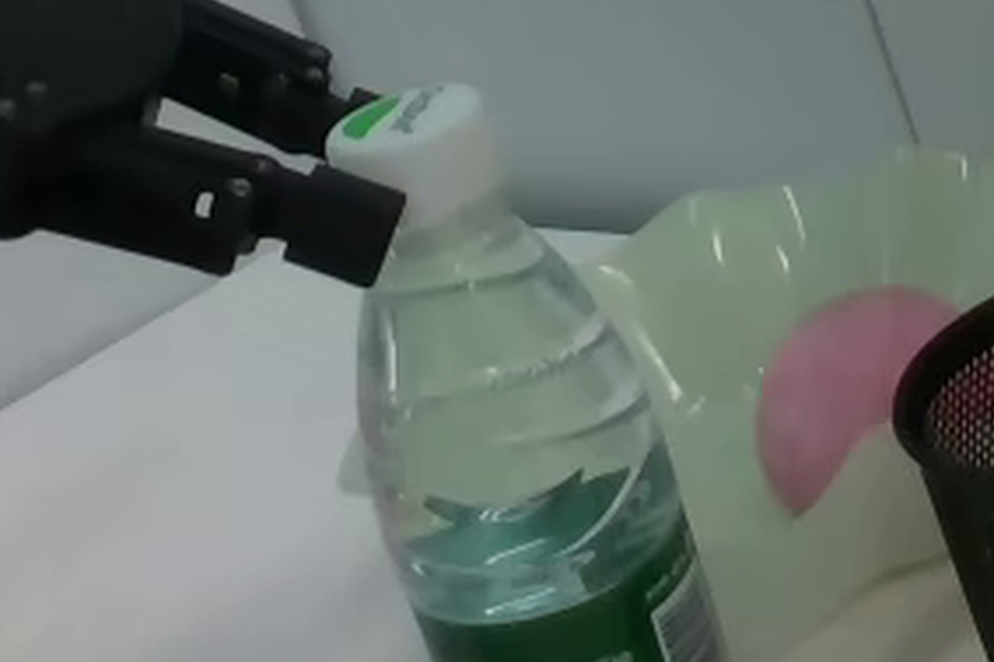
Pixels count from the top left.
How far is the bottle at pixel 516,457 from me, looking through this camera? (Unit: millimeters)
Roughly 405 millimeters

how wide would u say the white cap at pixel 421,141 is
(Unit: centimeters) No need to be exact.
Roughly 3 centimeters

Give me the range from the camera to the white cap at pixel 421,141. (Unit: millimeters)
Roughly 395 millimeters

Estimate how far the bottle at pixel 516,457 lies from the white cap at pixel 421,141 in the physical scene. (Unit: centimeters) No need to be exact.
Roughly 6 centimeters

